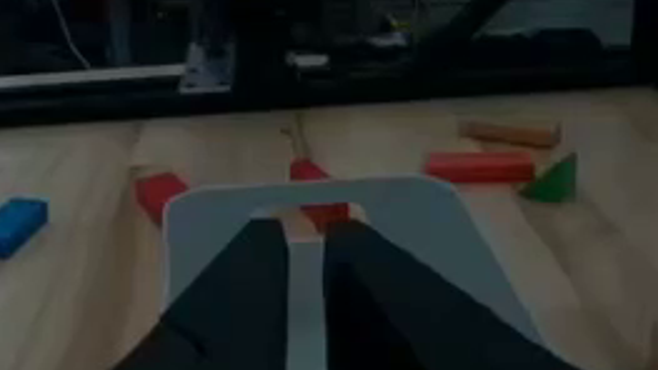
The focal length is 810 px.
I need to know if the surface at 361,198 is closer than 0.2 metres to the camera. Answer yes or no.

No.

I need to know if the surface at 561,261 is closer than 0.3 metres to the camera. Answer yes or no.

No.

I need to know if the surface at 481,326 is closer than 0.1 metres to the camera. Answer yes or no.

Yes.

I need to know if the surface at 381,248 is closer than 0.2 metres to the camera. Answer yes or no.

Yes.

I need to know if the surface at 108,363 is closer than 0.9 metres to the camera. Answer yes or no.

Yes.

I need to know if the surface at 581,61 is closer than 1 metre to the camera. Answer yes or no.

Yes.

